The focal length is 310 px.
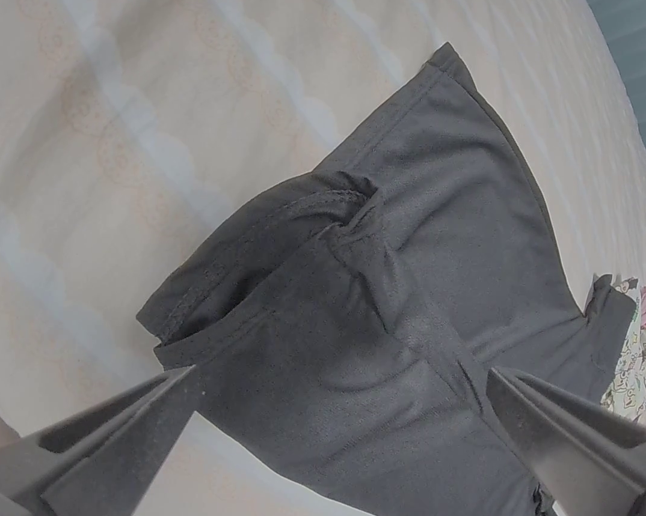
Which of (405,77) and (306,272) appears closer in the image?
(306,272)

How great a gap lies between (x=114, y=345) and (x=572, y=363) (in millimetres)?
455

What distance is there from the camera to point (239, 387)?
4.96 inches

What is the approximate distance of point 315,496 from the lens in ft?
0.525

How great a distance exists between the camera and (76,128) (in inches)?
4.18

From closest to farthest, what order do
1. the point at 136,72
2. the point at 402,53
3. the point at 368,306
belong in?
1. the point at 136,72
2. the point at 368,306
3. the point at 402,53

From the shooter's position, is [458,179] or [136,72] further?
[458,179]

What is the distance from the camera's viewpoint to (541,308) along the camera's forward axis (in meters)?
0.263

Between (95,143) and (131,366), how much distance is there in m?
0.097

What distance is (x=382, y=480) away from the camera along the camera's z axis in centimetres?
17.3

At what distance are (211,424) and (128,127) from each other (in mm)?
140

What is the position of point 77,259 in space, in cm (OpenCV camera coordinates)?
(-10.2, 0.3, 11.2)

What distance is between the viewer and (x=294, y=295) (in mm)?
144

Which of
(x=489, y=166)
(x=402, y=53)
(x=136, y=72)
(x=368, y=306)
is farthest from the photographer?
(x=489, y=166)

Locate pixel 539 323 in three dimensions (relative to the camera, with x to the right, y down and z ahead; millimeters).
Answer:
(208, 68, 263)

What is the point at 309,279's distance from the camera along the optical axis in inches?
5.82

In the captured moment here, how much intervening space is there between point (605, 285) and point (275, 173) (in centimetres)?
48.5

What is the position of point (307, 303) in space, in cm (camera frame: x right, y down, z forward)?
(-0.7, 2.1, 14.8)

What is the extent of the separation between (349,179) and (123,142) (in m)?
0.109

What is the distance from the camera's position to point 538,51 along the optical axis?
1.003ft

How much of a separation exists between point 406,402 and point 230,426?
0.354ft

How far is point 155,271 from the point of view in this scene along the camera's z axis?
0.128 metres

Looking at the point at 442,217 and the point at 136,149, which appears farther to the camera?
the point at 442,217
